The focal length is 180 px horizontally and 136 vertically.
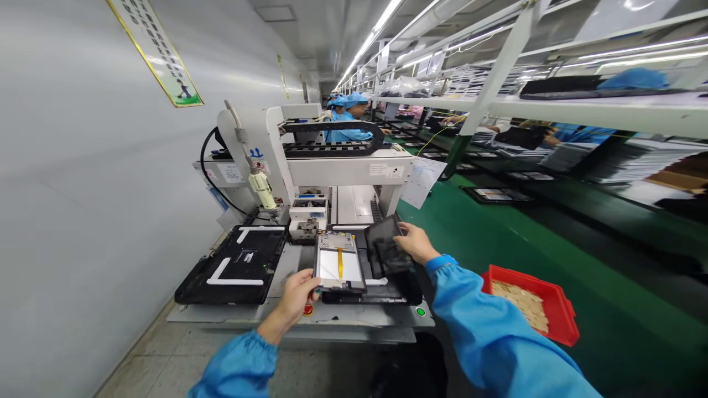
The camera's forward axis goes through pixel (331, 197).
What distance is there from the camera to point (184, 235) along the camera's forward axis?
125.3 cm

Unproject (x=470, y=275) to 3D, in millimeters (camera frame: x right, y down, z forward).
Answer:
(232, 172, 292)

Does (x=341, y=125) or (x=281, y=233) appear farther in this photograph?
(x=281, y=233)

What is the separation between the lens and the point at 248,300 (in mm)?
403

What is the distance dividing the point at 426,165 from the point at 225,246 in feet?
2.36

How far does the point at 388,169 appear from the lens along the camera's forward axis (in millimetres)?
528

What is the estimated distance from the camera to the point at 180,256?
124.8 centimetres

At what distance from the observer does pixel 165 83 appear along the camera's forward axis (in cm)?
101.5

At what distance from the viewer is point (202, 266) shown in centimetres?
49.7

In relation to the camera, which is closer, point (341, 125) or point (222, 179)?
point (341, 125)

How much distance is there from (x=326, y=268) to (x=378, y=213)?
1.419ft

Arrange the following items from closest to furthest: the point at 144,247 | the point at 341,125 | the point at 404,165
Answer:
1. the point at 341,125
2. the point at 404,165
3. the point at 144,247

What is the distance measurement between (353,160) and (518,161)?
144.8 centimetres

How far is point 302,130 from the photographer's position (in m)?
0.48

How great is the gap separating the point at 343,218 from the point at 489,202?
64.0 centimetres

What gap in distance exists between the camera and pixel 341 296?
0.40 m

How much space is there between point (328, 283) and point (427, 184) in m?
0.46

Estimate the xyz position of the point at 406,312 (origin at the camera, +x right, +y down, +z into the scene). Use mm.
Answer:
(181, 373, 427)

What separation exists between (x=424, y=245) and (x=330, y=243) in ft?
0.76

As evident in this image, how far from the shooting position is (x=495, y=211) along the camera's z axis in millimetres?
699

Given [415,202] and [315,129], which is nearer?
[315,129]

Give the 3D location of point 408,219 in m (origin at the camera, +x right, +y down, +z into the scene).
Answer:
(0.296, 0.112, 0.678)

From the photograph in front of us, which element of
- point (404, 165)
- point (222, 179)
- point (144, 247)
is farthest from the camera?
point (144, 247)
